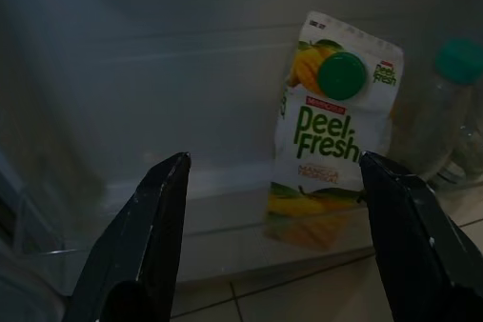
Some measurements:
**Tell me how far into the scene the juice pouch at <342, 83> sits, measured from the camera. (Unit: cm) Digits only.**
21.0

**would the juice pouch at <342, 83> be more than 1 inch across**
Yep.

